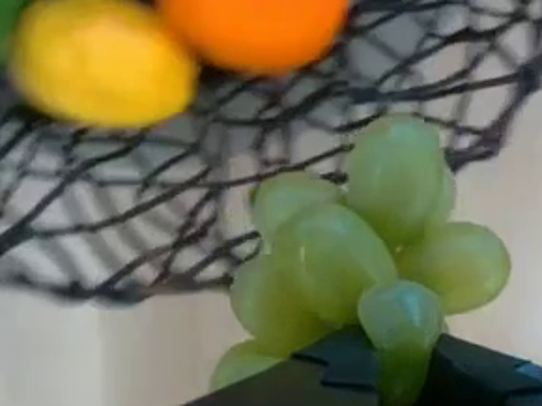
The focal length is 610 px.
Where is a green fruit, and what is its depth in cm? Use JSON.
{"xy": [456, 259], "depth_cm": 11.3}
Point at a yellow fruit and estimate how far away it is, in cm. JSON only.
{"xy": [103, 70], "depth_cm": 21.9}
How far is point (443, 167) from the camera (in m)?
0.118
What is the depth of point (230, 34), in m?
0.223
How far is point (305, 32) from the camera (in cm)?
22.8
